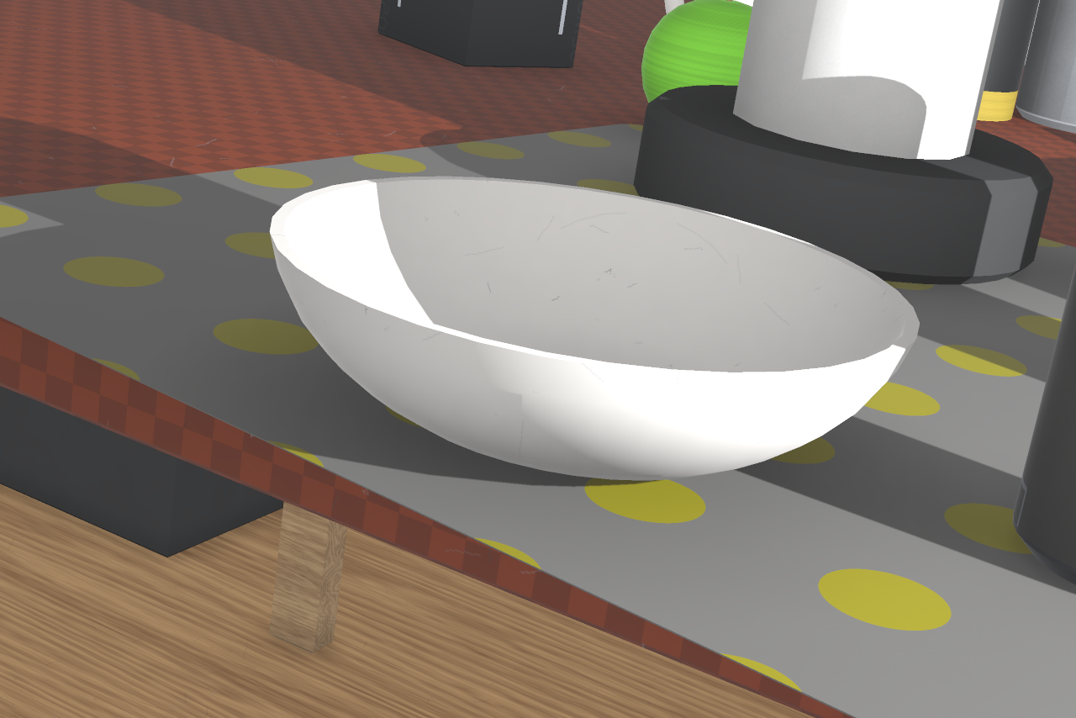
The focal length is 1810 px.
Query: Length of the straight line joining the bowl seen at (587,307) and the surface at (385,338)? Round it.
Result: 12 centimetres
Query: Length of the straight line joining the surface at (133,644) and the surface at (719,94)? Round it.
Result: 140 centimetres
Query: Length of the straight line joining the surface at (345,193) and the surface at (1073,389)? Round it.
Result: 17 centimetres
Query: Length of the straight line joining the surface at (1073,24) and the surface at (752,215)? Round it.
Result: 40 centimetres
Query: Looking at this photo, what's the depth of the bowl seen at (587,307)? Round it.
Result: 46 centimetres
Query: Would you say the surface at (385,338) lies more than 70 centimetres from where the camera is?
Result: No
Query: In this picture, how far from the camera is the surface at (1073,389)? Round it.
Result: 36 centimetres
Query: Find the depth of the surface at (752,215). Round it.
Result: 58 centimetres
